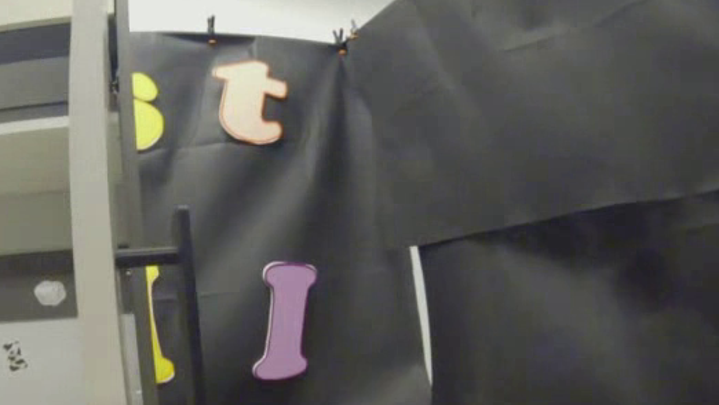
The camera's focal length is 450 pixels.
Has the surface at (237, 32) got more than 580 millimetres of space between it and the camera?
yes
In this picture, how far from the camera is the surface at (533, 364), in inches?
Its depth is about 27.7 inches.
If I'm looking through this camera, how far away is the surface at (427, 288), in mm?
994 millimetres from the camera.
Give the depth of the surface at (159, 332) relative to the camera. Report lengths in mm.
Roughly 782 millimetres from the viewpoint.
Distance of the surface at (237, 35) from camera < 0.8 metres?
no
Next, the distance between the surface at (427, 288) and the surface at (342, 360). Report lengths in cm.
They're about 27.3 centimetres apart.
